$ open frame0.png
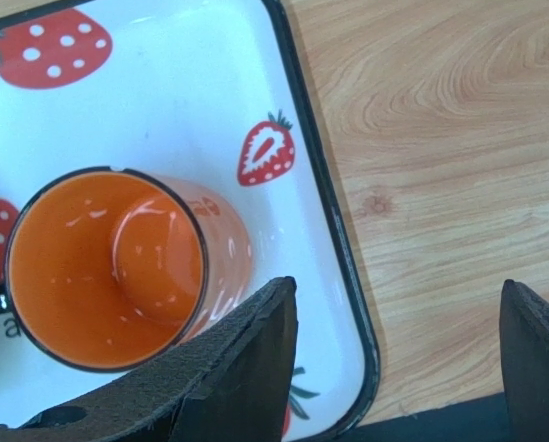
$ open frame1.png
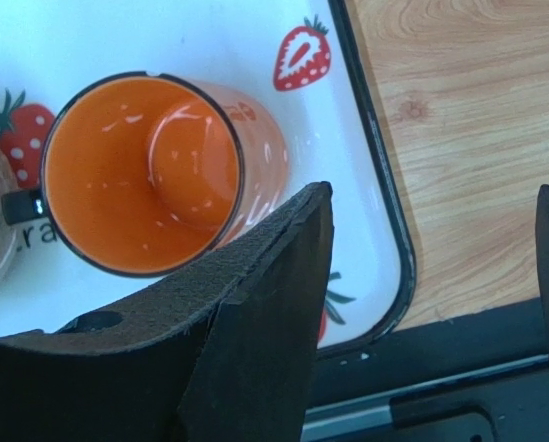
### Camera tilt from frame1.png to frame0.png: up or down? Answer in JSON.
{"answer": "up"}

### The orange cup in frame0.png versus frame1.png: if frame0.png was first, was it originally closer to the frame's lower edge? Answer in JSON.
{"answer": "yes"}

